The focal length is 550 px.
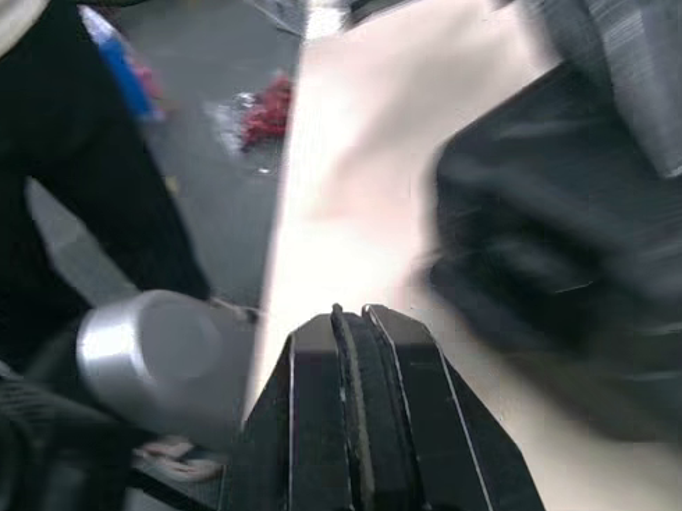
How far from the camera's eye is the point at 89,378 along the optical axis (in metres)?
0.317

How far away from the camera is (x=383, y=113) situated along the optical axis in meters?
0.250

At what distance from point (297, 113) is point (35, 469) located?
0.655 feet

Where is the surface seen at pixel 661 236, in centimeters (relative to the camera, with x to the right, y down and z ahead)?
(4.8, -0.3, 8.2)

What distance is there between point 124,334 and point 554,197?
0.930ft

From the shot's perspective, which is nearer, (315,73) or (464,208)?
(464,208)

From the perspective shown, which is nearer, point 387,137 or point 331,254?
point 331,254

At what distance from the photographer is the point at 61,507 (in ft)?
0.759

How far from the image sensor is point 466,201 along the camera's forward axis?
109 millimetres

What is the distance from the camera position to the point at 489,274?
11.8cm

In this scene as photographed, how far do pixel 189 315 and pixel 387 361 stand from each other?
30.0 centimetres

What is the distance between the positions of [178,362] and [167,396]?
0.83 inches

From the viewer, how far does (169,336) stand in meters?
0.334

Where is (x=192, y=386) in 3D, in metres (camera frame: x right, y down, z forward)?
(-0.091, 0.081, 0.334)

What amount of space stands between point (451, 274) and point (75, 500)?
8.27 inches

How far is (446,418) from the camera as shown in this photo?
0.216 ft

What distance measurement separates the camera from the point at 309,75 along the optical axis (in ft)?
0.948

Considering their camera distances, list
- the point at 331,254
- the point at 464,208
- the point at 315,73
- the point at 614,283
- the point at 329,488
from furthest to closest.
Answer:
the point at 315,73
the point at 331,254
the point at 464,208
the point at 614,283
the point at 329,488

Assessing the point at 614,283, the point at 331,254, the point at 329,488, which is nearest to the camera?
the point at 329,488

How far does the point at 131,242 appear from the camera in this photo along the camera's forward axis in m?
0.860

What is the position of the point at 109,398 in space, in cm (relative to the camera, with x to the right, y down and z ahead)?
(-13.7, 8.5, 31.7)

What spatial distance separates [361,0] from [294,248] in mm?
86

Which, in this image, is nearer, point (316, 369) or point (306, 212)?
point (316, 369)
